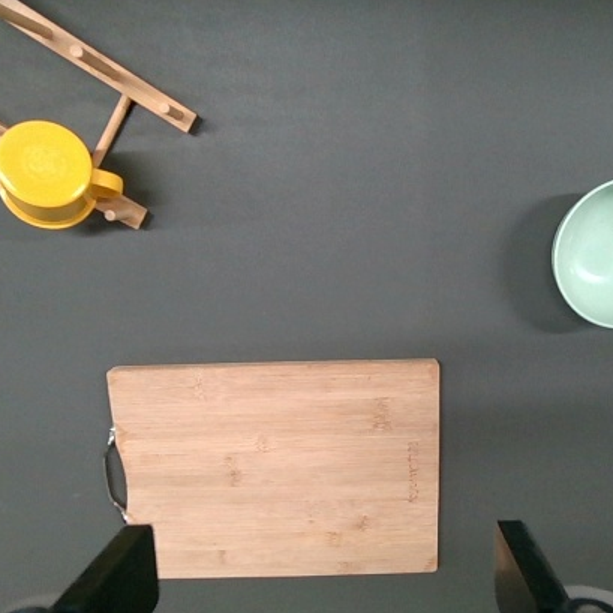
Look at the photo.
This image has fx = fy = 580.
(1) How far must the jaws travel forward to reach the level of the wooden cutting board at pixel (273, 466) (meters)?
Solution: 0.43 m
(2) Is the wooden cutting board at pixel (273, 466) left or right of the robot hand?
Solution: left
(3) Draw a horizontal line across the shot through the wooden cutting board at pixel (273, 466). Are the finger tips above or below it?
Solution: below
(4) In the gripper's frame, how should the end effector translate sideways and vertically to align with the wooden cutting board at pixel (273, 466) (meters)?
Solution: 0.08 m to the left and 0.11 m down
